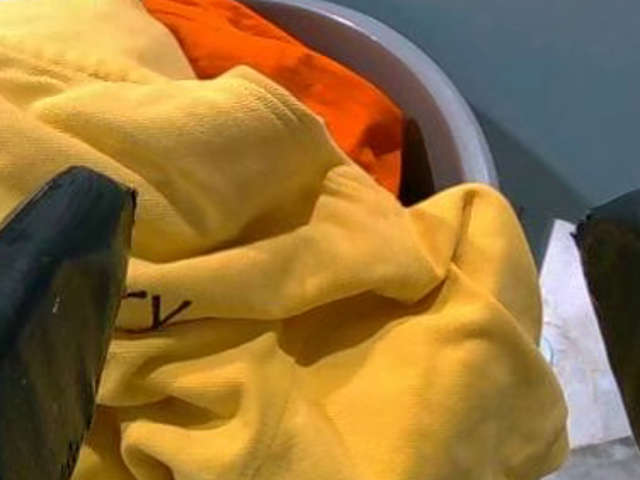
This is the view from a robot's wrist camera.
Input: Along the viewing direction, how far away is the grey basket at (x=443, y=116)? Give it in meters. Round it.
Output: 0.33 metres
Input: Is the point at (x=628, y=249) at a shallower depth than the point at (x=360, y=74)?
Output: yep
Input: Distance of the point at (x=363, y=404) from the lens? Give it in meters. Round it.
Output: 0.23 metres
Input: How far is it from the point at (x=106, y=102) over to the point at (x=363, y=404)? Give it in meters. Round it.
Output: 0.13 metres
